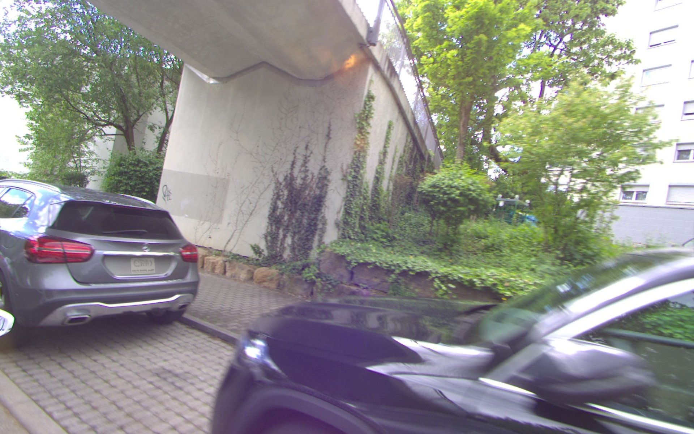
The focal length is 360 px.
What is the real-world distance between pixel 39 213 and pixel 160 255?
1077 millimetres

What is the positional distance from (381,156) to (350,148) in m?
1.71

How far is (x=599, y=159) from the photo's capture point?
5.92 m

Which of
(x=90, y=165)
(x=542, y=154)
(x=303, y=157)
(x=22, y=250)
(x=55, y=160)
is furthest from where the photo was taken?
(x=90, y=165)

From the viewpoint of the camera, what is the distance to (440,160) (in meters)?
16.0

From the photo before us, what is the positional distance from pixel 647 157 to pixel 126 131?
1684 cm

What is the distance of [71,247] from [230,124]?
659 centimetres

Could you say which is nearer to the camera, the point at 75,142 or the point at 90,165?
the point at 75,142

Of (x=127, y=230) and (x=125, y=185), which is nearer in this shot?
(x=127, y=230)

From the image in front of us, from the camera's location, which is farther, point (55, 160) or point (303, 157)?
point (55, 160)

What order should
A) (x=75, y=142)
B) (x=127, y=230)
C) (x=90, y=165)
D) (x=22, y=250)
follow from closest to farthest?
(x=22, y=250), (x=127, y=230), (x=75, y=142), (x=90, y=165)

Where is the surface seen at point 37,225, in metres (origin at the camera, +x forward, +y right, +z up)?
(3.12, -2.72, 0.01)

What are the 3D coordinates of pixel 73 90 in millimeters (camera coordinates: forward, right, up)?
(12372, -9539, 4538)

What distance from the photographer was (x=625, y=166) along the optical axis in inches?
236

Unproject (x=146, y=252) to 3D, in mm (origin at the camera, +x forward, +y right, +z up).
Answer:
(3574, -2020, -255)

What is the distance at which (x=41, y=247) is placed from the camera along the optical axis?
3079mm

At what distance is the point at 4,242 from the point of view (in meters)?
3.22

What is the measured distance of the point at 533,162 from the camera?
6.59 m

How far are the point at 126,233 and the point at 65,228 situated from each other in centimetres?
65

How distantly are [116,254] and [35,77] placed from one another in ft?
32.9

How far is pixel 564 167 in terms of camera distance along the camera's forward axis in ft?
20.7

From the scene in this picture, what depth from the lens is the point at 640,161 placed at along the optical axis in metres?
5.66

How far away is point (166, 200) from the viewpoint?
9.86 m
